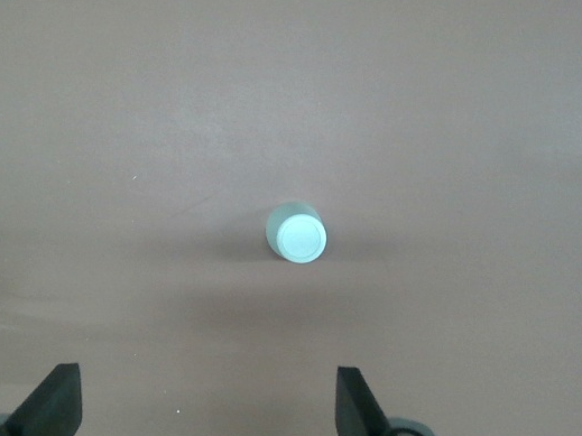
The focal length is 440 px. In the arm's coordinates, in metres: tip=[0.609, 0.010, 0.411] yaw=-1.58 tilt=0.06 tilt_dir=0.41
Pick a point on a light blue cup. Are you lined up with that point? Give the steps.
Light blue cup: pixel (295, 228)
Going straight down, the gripper lands at: (237, 244)
Gap right in the picture ≈ 0.067 m
Gap up in the picture ≈ 0.029 m
Picture right, in the arm's axes = (cos(yaw), sin(yaw)) = (cos(-1.58), sin(-1.58)) = (-0.009, -1.000)
Picture up, in the arm's axes = (-sin(yaw), cos(yaw)) = (1.000, -0.009)
Move = gap right * picture right + gap up * picture up = 0.067 * (-0.009, -1.000) + 0.029 * (1.000, -0.009) = (0.028, -0.067) m
Goal = tip + move = (0.609, 0.010) + (0.028, -0.067) = (0.637, -0.057) m
Length of the move = sqrt(0.028^2 + (-0.067)^2) = 0.073 m
Lined up (within 0.02 m)? 0.073 >= 0.02, so no
